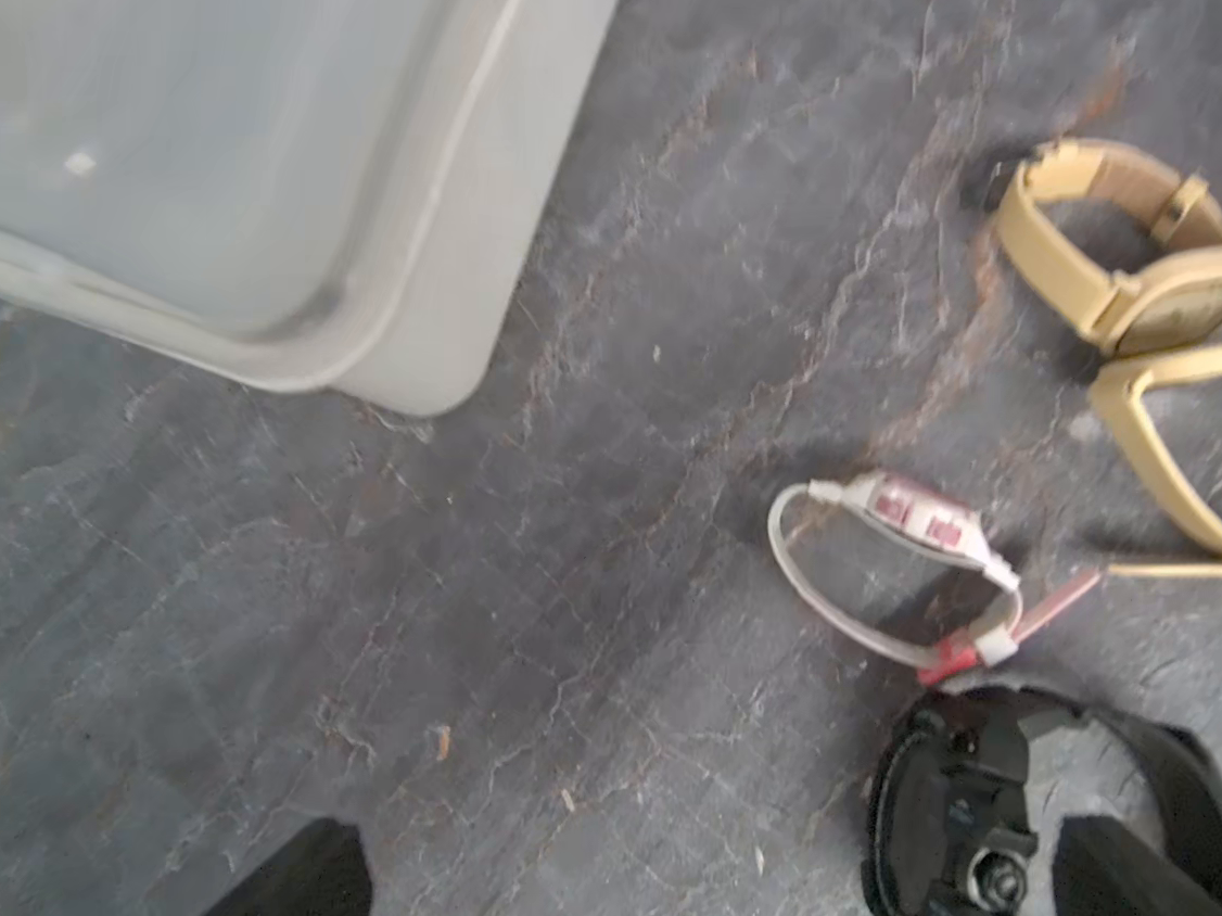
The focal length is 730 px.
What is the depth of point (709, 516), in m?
0.208
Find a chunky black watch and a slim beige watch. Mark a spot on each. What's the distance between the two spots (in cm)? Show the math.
Chunky black watch: pixel (951, 834), depth ≈ 14.5 cm
Slim beige watch: pixel (1154, 308), depth ≈ 18.0 cm
Difference in the image plane ≈ 12.2 cm
Depth difference = 18.0 - 14.5 = 3.5 cm
Straight-line distance = √(difference in the image plane² + depth difference²) = √(12.2² + 3.5²) = 12.7 cm
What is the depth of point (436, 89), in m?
0.153
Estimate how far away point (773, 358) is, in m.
0.215
